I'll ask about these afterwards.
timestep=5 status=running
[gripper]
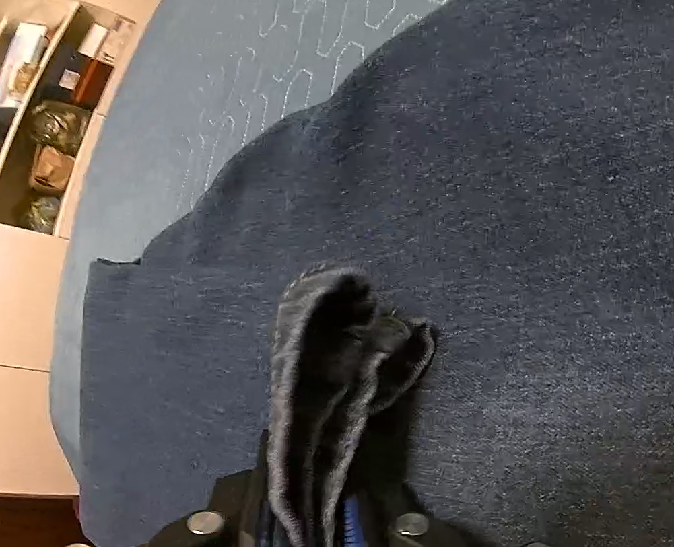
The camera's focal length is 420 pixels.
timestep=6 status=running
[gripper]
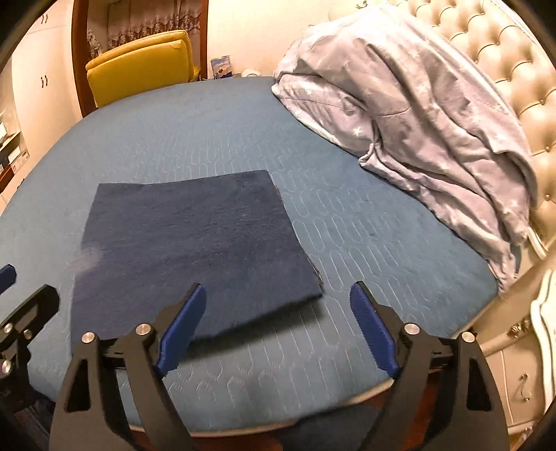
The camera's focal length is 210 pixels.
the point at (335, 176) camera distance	43 cm
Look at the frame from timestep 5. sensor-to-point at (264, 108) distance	26 cm
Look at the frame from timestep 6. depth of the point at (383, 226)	35 cm
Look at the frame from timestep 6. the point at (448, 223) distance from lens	35 cm
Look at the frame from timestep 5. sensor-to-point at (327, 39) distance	23 cm
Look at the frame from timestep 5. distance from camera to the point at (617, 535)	7 cm
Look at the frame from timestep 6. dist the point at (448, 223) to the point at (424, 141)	18 cm
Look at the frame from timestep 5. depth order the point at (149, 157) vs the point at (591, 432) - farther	the point at (149, 157)
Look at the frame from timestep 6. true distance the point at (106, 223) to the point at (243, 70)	216 cm
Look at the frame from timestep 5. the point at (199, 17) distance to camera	45 cm
